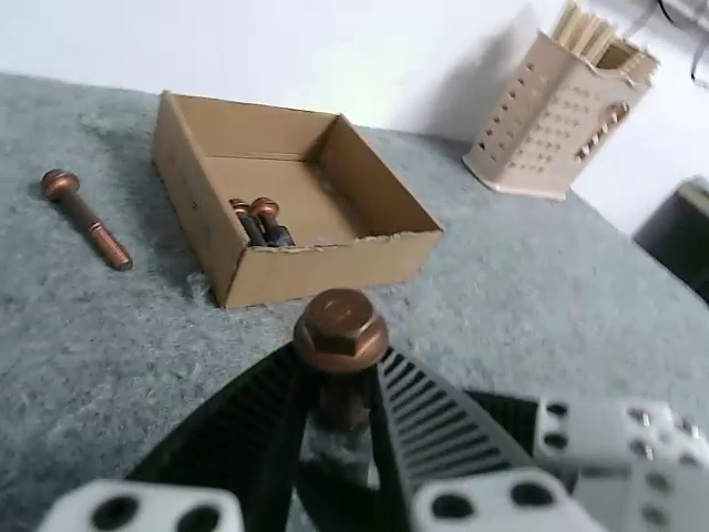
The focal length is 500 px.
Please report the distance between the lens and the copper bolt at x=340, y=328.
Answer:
11.0 cm
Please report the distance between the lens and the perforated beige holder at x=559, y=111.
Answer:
52.2 cm
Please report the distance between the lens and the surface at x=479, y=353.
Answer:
34.7 cm
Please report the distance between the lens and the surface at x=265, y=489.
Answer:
8.2 cm
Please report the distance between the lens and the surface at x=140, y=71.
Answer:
41.6 cm
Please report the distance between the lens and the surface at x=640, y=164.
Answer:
88.0 cm
